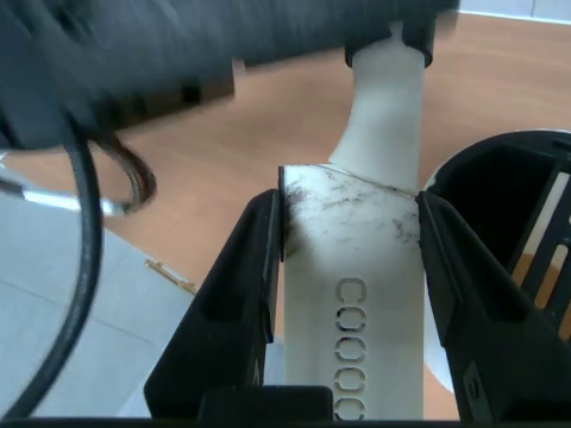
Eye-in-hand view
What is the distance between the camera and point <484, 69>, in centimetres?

58.6cm

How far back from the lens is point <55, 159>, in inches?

30.2in

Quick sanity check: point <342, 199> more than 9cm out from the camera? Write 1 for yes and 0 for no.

1

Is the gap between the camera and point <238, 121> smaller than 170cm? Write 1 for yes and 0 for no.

1

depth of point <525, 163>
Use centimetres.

25.1cm

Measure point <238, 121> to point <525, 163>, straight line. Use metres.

0.511m

